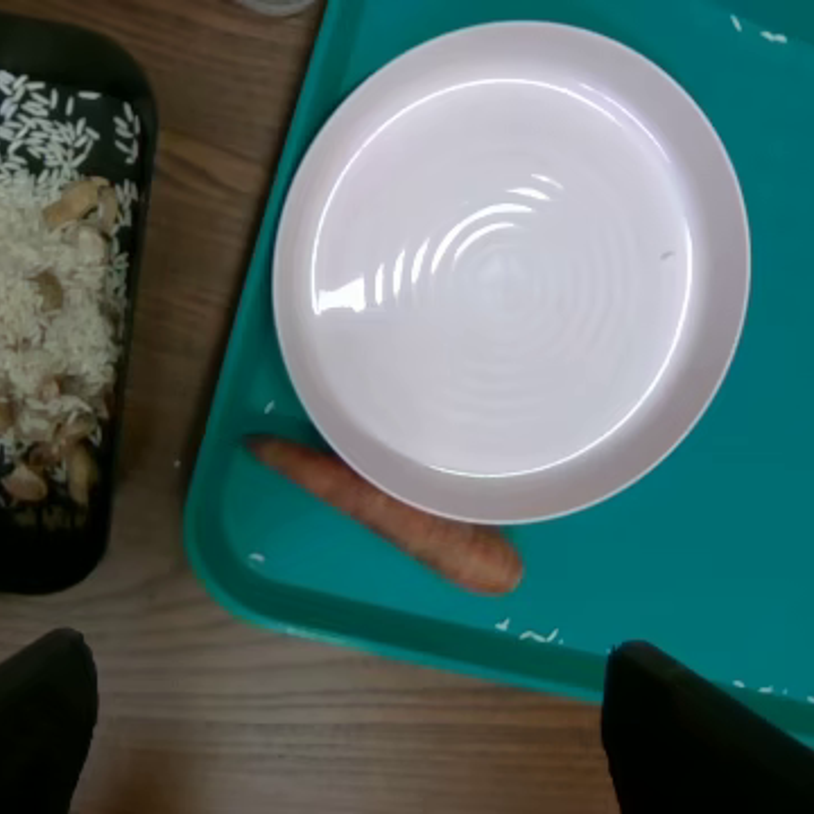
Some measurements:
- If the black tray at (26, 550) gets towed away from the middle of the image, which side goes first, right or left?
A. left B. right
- A.
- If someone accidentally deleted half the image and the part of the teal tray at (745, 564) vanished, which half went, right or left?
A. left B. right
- B.
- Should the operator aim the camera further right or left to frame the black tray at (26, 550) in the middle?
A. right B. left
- B.
